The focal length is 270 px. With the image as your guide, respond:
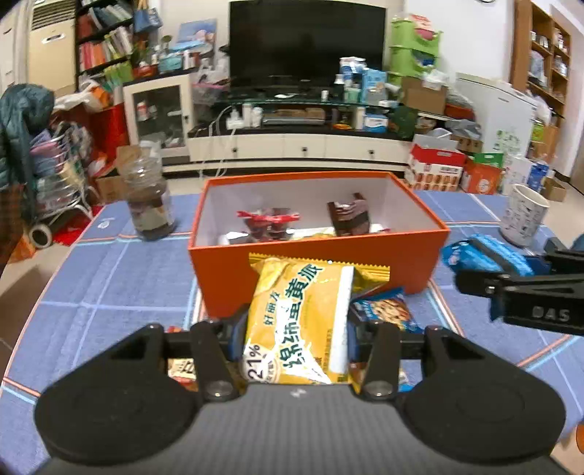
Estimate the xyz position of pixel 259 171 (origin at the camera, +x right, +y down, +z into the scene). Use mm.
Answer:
(-259, -431, 1601)

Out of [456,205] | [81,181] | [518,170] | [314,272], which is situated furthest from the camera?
[518,170]

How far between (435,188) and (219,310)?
160.1 centimetres

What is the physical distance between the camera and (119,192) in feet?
3.981

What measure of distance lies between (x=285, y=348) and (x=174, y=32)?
234.8cm

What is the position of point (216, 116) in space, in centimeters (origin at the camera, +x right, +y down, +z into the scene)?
(-52.2, -76.9, 148.0)

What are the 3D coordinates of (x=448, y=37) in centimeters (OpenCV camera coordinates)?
(119.3, -166.6, 148.9)

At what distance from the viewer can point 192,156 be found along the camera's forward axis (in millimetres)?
1492

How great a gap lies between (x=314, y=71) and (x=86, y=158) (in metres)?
1.475

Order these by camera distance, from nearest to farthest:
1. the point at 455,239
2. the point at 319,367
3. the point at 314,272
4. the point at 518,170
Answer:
the point at 319,367
the point at 314,272
the point at 455,239
the point at 518,170

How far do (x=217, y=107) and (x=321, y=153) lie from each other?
0.701 meters

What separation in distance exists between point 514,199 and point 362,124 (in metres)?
1.238

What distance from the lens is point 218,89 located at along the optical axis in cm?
140.5

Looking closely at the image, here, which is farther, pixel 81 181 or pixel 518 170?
pixel 518 170

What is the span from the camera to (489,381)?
0.052 m

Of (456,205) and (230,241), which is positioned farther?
(456,205)

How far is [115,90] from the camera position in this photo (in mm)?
1229

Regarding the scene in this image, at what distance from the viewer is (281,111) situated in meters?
1.510

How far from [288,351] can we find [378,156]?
5.314 ft

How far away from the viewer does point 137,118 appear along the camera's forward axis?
1.417 metres

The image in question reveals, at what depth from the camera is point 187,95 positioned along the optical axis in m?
1.359

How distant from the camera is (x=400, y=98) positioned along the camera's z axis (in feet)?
5.122

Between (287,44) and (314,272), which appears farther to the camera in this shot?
(287,44)
